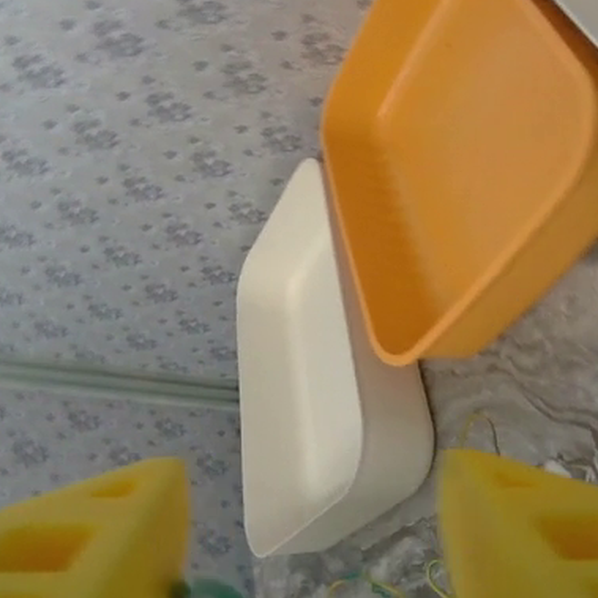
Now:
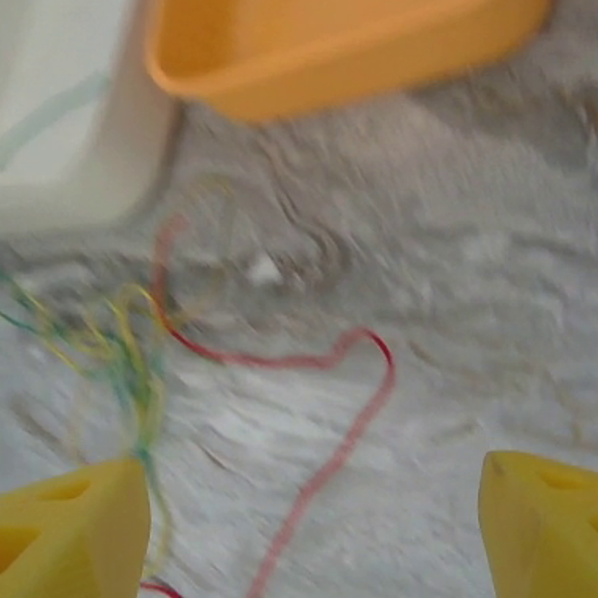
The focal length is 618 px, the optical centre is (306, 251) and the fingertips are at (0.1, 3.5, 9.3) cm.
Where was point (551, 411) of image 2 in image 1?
out of view
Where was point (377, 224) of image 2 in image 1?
out of view
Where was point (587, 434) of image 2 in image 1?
out of view
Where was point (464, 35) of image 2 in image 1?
[588, 201]
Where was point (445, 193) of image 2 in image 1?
out of view
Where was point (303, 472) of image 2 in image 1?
out of view
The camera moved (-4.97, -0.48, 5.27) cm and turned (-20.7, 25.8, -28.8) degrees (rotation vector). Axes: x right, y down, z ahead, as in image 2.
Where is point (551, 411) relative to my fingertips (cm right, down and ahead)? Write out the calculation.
In image 1: out of view, so can't triangulate
Estimated depth ≈ 26.8 cm
Right of the camera = (x − centre x) × depth ÷ focal length = (551 − 306) × 26.8 ÷ 618 = 10.6 cm
Down from the camera = (y − centre y) × depth ÷ focal length = (411 − 251) × 26.8 ÷ 618 = 6.9 cm
From the fingertips = (right, down, depth) − fingertips = (10.6, 6.9, 26.8) − (0.1, 3.5, 9.3) = (10.5, 3.4, 17.5) cm
Between the fingers? no
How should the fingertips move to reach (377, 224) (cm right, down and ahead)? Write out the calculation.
In image 1: out of view, so can't triangulate
Estimated depth ≈ 34.5 cm
Right of the camera = (x − centre x) × depth ÷ focal length = (377 − 306) × 34.5 ÷ 618 = 4.0 cm
Down from the camera = (y − centre y) × depth ÷ focal length = (224 − 251) × 34.5 ÷ 618 = -1.5 cm
From the fingertips = (right, down, depth) − fingertips = (4.0, -1.5, 34.5) − (0.1, 3.5, 9.3) = (3.9, -5.0, 25.2) cm
Between the fingers? no
